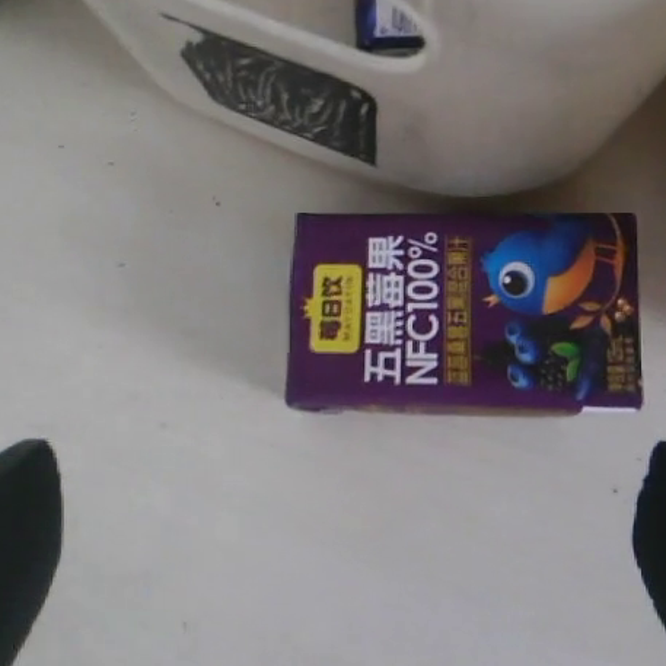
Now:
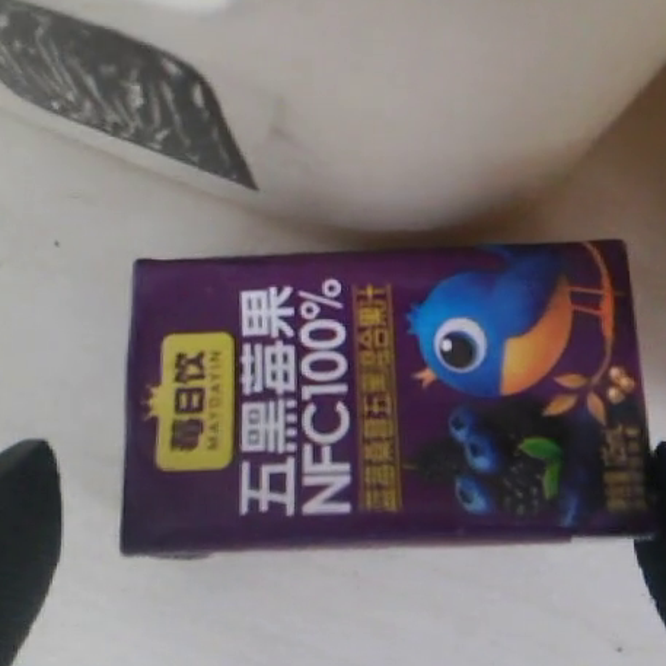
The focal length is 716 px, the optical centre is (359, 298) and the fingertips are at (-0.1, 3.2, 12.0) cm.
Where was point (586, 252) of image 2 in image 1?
[607, 220]
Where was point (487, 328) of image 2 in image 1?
[536, 269]
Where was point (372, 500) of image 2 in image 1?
[452, 377]
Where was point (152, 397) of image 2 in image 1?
[306, 304]
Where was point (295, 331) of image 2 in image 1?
[404, 266]
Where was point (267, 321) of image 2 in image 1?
[385, 258]
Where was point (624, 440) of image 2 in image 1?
[623, 346]
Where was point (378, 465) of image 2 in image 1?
[456, 356]
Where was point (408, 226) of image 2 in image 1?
[473, 194]
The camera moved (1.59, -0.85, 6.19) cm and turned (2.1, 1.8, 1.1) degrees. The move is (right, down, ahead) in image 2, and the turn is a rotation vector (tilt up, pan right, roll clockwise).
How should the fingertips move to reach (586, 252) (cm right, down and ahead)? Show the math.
In image 1: (607, 220)
Lens distortion: small
Corrected for the turn = (607, 220) rotated by (-2.1, -1.8, -1.1) degrees = (580, 243)
Disparity in y = 243 - 252 = -9 px, too small to triangulate
Depth by eye: about 12.0 cm
Right of the camera = (x - centre x) * depth / focal length = (586 - 359) * 12.0 / 716 = 3.8 cm
Down from the camera = (y - centre y) * depth / focal length = (252 - 298) * 12.0 / 716 = -0.8 cm
Offset = (right, down, depth) - fingertips = (3.8, -0.8, 12.0) - (-0.1, 3.2, 12.0) = (3.9, -4.0, 0.0) cm
Between the fingers? no
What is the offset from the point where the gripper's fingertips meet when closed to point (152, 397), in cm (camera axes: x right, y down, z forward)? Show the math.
In image 1: (306, 304)
Lens distortion: small
Corrected for the turn = (306, 304) rotated by (-2.1, -1.8, -1.1) degrees = (284, 332)
Disparity in x = 284 - 152 = 132 px
Pixels from centre = 284 - 359 = -75 px
Depth = (focal length * move right - pixels from centre * move ahead) / disparity = (716 * 1.59 - (-75) * 6.19) / 132 = (1138.44 - (-464.25)) / 132 = 1602.69 / 132 = 12.1 cm
Right of the camera = (x - centre x) * depth / focal length = (152 - 359) * 12.1 / 716 = -3.5 cm
Down from the camera = (y - centre y) * depth / focal length = (397 - 298) * 12.1 / 716 = 1.7 cm
Offset = (right, down, depth) - fingertips = (-3.5, 1.7, 12.1) - (-0.1, 3.2, 12.0) = (-3.4, -1.5, 0.1) cm
Between the fingers? maybe
